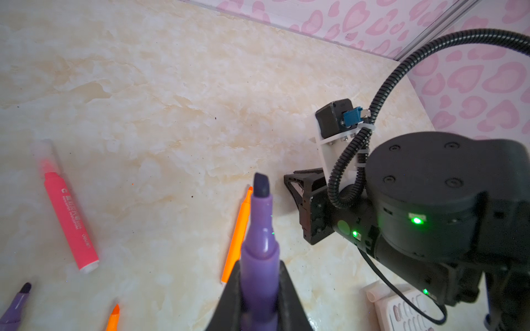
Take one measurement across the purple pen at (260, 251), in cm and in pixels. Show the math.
Physical size ≈ 1.3 cm
Edges: (241, 251), (279, 251)
Apparent size = 279 − 241 = 38 px
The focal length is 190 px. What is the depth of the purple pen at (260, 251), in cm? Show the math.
Distance from the camera = focal length × physical size / apparent size = 190 × 1.3 / 38 = 6.5 cm
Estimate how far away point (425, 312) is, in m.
0.305
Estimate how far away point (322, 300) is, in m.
0.264
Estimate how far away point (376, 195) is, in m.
0.119
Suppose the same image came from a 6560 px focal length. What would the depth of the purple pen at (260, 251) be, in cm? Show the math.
Distance from the camera = focal length × physical size / apparent size = 6560 × 1.3 / 38 = 224.4 cm
